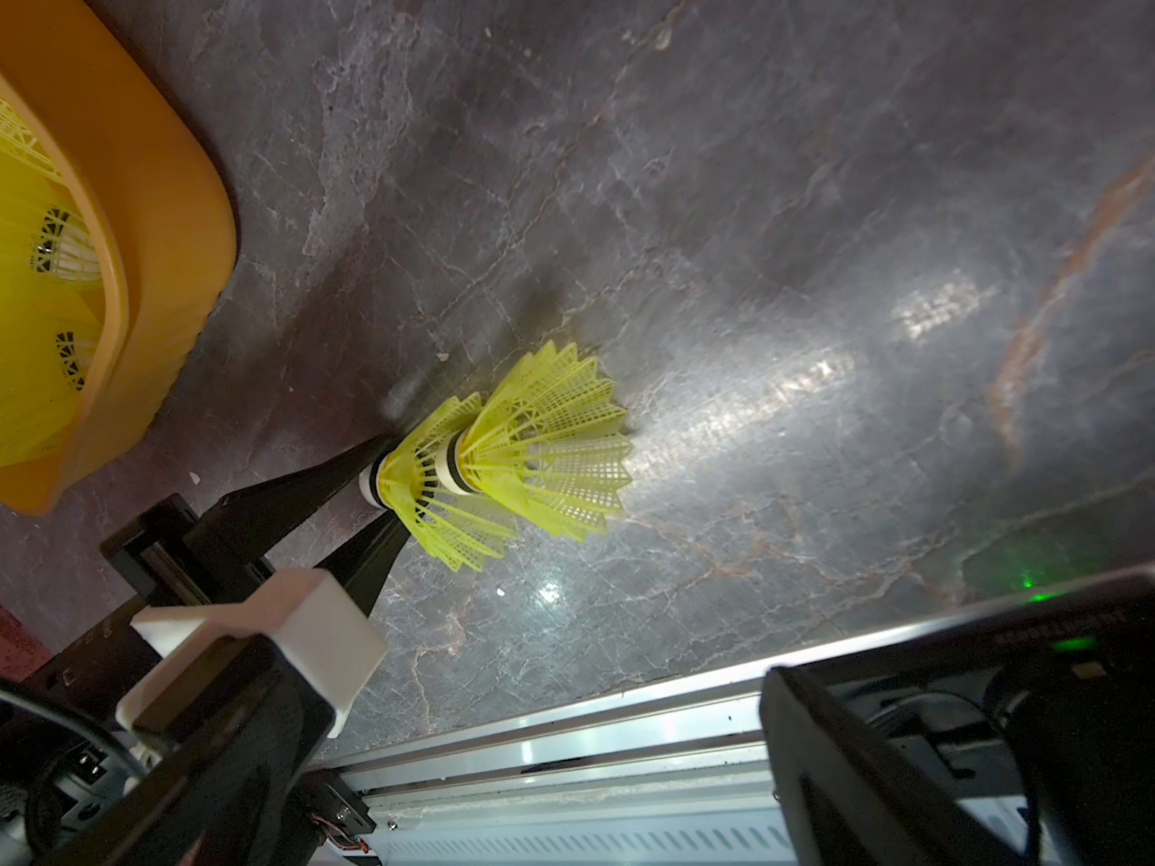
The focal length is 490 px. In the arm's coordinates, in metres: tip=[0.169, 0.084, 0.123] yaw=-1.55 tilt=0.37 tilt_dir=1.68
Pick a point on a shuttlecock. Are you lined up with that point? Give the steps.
Shuttlecock: at (461, 527)
Spot straight below the gripper: (640, 421)
Gap right in the image ~ -0.074 m
Gap up in the image ~ -0.060 m
Image right, in the arm's axes = (cos(yaw), sin(yaw)) = (cos(-1.55), sin(-1.55)) = (0.021, -1.000)
Image up, in the arm's axes = (-sin(yaw), cos(yaw)) = (1.000, 0.021)
Move = gap right * image right + gap up * image up = -0.074 * (0.021, -1.000) + (-0.060) * (1.000, 0.021) = (-0.062, 0.073) m
Goal = tip + move = (0.169, 0.084) + (-0.062, 0.073) = (0.107, 0.157) m
Length of the move = sqrt((-0.062)**2 + 0.073**2) = 0.096 m
Lined up (within 0.02 m)? 0.096 >= 0.02, so no
